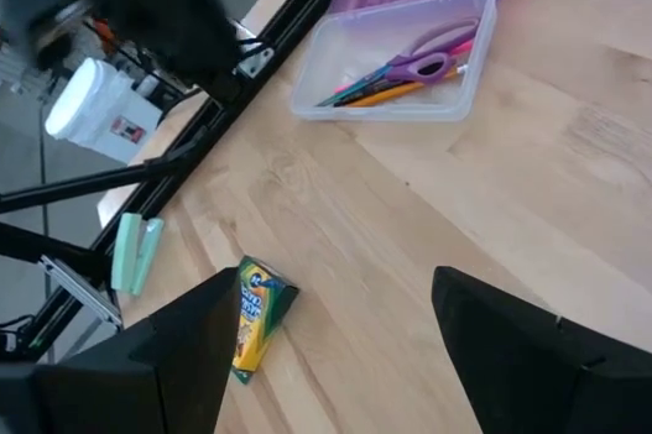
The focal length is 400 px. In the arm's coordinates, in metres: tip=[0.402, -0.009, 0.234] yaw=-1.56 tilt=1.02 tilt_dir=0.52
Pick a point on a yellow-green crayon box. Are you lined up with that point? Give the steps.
Yellow-green crayon box: pixel (269, 292)
Spot straight below the gripper: (526, 364)
Offset right in the picture ≈ -0.212 m
Offset up in the picture ≈ 0.081 m
Picture right, in the arm's axes = (cos(yaw), sin(yaw)) = (cos(-1.56), sin(-1.56)) = (0.011, -1.000)
Picture up, in the arm's axes = (-sin(yaw), cos(yaw)) = (1.000, 0.011)
Move = offset right * picture right + offset up * picture up = -0.212 * (0.011, -1.000) + 0.081 * (1.000, 0.011) = (0.079, 0.213) m
Target = tip + move = (0.402, -0.009) + (0.079, 0.213) = (0.481, 0.204) m
Length of the move = sqrt(0.079^2 + 0.213^2) = 0.227 m
Lined up (within 0.02 m)? 0.227 >= 0.02, so no
